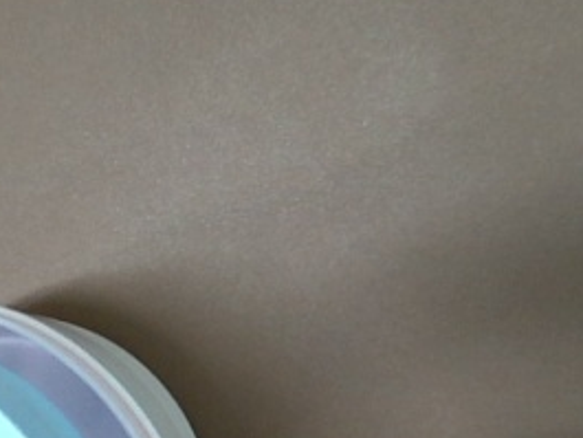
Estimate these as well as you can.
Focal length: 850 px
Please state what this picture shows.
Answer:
The picture shows a plain brownish-grey surface with soft shadows and, partly in view at the lower left, a round, pale-rimmed object with lavender and teal areas inside.
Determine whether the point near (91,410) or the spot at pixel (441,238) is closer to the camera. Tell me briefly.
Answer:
Looks like the point near (91,410).
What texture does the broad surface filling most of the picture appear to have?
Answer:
Fine and slightly grainy
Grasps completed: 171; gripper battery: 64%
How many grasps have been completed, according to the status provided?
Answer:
171 grasps
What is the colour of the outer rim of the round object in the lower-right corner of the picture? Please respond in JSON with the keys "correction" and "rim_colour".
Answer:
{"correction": "The round object is in the lower-left corner, not the lower-right.", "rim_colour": "whitish"}
